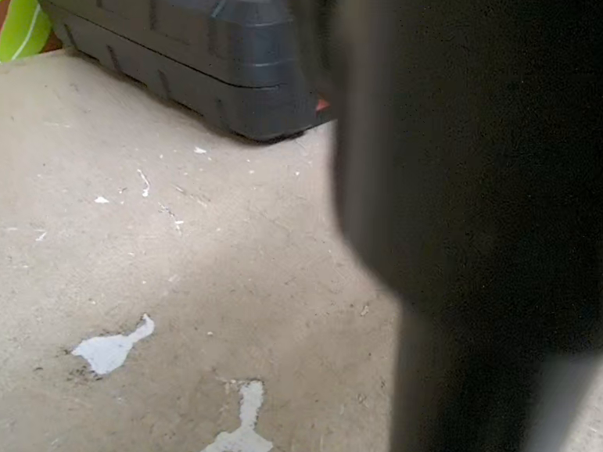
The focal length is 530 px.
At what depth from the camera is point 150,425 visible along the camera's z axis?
18.2cm

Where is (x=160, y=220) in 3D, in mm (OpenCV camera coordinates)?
(-69, -1, 287)

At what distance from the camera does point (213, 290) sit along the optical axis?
239 mm

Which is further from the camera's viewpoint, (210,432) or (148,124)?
(148,124)

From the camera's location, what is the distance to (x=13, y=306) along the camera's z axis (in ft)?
0.774

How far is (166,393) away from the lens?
19.3cm

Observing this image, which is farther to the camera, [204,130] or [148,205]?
[204,130]

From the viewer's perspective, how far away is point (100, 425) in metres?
0.183

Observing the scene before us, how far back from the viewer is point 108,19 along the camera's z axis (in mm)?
415

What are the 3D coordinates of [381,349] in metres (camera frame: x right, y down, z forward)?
(0.033, 0.047, 0.206)

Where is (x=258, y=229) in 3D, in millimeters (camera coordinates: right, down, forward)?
(-20, 3, 279)

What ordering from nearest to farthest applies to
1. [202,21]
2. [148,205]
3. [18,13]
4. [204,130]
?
[148,205]
[202,21]
[204,130]
[18,13]

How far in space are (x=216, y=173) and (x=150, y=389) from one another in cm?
15.6

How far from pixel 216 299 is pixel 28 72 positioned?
319 mm

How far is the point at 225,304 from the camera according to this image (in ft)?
0.761

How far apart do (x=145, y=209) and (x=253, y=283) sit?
0.085 meters

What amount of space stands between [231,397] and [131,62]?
11.45 inches

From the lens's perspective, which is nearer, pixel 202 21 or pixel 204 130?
pixel 202 21

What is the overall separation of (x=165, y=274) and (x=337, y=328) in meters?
0.084

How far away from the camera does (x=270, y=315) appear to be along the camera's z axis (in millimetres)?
225

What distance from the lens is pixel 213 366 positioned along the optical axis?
0.203 metres

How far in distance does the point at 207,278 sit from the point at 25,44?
0.389 metres

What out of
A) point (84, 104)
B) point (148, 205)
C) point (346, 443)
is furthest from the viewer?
point (84, 104)
